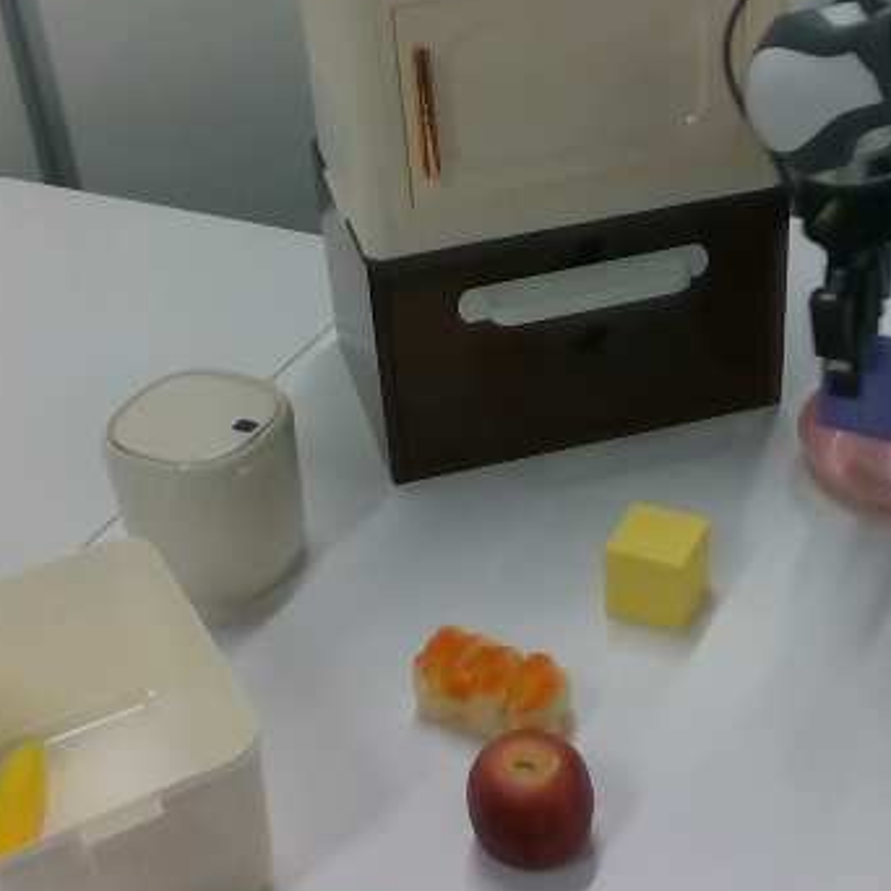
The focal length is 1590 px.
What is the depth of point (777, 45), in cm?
98.0
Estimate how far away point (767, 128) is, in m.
1.00
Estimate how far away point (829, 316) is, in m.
1.15
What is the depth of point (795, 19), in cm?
97.8
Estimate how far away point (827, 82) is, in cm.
94.8
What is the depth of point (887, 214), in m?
1.14
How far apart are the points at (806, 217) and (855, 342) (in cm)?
10.1
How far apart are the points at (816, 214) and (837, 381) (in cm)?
13.4
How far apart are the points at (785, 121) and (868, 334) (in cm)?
31.4
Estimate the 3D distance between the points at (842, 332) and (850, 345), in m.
0.02
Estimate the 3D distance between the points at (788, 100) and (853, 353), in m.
0.27
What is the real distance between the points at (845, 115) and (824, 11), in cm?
8.0
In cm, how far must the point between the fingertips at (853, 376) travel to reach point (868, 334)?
3.6
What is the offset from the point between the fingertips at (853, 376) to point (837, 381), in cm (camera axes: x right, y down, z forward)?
-2.1, 0.4, -3.7
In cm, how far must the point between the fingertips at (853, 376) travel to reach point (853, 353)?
6.0
